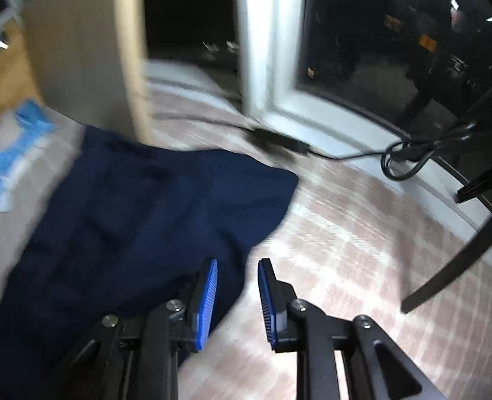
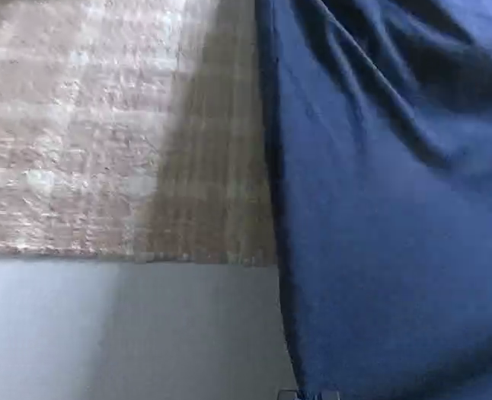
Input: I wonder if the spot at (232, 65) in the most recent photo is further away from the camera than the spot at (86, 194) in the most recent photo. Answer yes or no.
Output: Yes
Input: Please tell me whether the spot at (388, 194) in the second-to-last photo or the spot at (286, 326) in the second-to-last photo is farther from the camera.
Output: The spot at (388, 194) in the second-to-last photo
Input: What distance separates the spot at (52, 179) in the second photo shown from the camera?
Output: 0.215 m
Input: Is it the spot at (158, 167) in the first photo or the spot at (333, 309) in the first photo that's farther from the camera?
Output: The spot at (158, 167) in the first photo
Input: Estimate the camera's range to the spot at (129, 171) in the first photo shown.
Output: 0.194 m
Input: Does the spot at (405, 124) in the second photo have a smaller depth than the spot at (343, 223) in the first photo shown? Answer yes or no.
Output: No
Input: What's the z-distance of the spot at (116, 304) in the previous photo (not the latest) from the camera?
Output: 0.131 m
